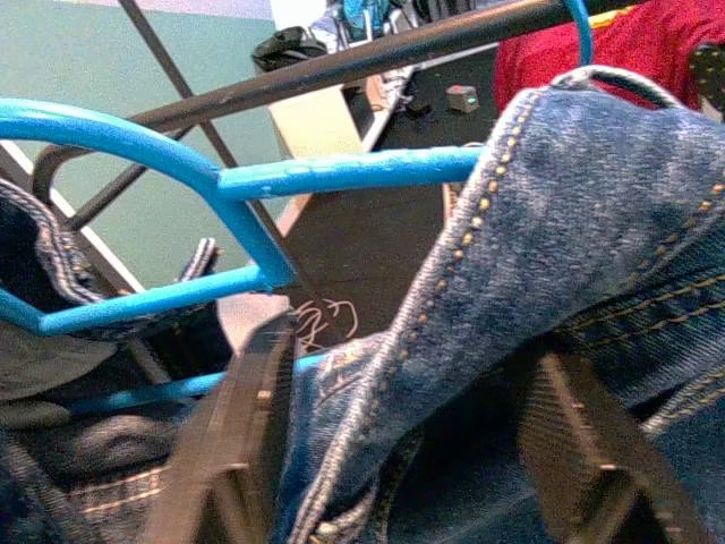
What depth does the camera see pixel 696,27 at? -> Looks like 93.1cm.
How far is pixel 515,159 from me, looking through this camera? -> Looks like 7.1cm.
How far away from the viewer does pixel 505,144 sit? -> Roughly 7.2cm.
